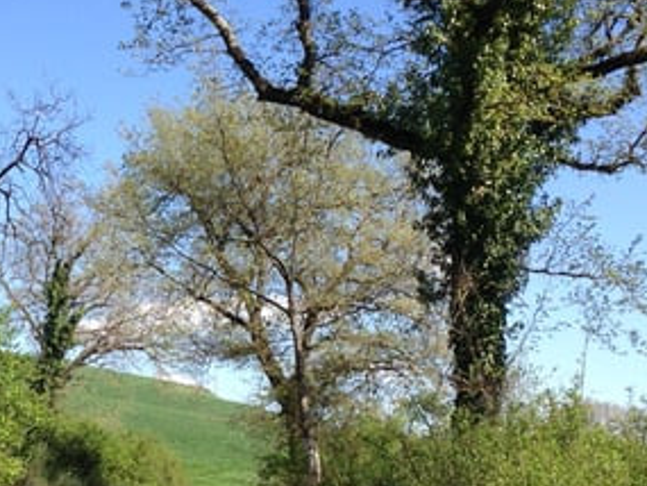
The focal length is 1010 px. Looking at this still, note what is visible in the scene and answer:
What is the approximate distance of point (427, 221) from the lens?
20118 millimetres

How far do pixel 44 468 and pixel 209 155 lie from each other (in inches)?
384

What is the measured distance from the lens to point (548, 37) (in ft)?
64.6

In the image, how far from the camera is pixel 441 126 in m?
18.6

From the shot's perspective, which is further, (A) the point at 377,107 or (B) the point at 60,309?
(B) the point at 60,309

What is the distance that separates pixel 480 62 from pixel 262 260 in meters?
11.4

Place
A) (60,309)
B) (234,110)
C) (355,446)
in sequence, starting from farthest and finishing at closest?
1. (60,309)
2. (234,110)
3. (355,446)

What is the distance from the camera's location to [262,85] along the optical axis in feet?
62.1

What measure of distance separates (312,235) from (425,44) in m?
9.25

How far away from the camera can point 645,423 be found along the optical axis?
45.6 feet

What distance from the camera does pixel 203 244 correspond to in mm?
28396

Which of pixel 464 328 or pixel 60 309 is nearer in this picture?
pixel 464 328

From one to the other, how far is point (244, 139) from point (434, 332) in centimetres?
729

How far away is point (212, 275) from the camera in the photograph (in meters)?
28.9

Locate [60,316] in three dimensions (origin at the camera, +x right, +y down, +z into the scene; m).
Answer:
(-8.68, 2.40, 32.64)

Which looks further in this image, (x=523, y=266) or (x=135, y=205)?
(x=135, y=205)

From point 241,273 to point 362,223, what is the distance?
3.60 meters

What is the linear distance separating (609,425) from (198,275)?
15.7 m

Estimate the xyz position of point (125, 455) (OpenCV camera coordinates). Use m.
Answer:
(-9.41, 10.13, 47.08)

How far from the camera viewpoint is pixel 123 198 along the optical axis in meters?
29.8

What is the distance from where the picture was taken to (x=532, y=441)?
1555 centimetres

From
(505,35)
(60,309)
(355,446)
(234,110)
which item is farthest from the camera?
(60,309)

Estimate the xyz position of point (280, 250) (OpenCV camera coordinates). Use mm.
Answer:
(-1204, 240, 27621)
